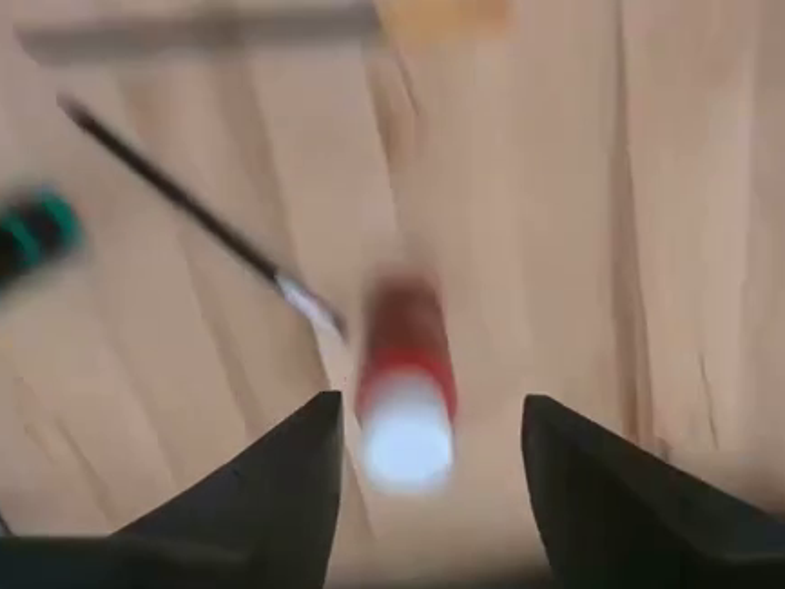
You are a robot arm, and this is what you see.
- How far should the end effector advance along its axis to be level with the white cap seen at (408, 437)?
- 51 mm
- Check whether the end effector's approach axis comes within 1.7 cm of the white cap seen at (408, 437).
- No
